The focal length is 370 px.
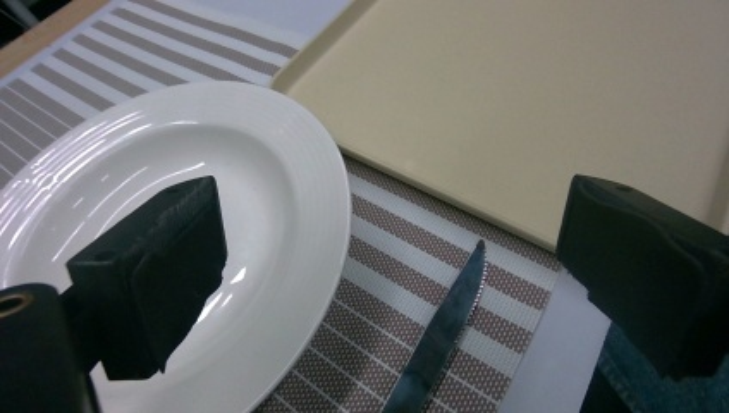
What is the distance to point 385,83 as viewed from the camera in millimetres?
265

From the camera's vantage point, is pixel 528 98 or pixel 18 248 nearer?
pixel 18 248

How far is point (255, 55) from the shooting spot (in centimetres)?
30.3

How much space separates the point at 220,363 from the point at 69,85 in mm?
295

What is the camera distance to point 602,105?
0.759 ft

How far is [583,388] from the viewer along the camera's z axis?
15.7 cm

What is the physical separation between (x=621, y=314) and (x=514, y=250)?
0.119 metres

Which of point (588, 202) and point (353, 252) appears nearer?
point (588, 202)

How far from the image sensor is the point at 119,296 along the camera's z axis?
2.39 inches

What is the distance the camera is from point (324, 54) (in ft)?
0.939

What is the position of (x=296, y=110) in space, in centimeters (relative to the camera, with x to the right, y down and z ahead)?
(-3.9, -5.5, 21.6)

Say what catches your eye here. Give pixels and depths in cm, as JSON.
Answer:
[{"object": "knife", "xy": [447, 327], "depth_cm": 17.4}, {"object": "plate", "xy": [172, 172], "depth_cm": 23.3}]

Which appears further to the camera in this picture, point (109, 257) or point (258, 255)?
point (258, 255)

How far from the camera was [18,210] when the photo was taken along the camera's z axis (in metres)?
0.206

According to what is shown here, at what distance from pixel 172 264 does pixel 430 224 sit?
15.4 cm

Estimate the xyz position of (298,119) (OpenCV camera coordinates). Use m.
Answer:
(-0.038, -0.050, 0.213)

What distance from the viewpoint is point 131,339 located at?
0.063 metres

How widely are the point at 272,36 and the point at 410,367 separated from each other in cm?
27.9
